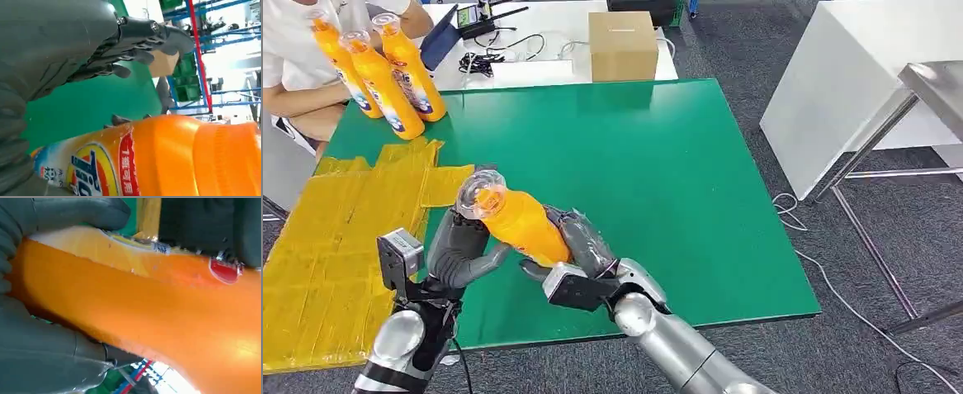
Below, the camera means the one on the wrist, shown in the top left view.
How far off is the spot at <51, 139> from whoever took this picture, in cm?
39.0 centimetres
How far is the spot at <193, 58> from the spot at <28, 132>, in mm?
2786 millimetres
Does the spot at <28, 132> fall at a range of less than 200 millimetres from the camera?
no
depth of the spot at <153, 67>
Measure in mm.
897 millimetres
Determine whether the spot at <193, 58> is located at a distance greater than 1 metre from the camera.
yes
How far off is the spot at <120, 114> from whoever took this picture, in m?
0.642 metres
